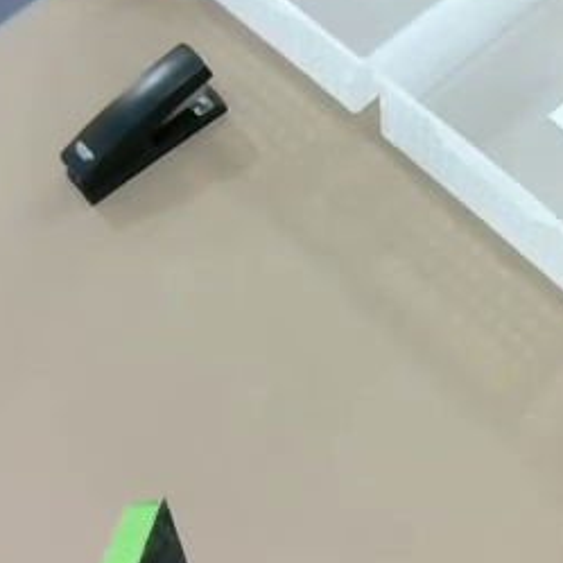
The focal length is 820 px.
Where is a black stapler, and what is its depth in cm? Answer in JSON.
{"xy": [170, 102], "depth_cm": 52.1}
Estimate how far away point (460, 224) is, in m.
0.550
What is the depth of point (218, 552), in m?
0.455
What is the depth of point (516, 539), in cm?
46.8
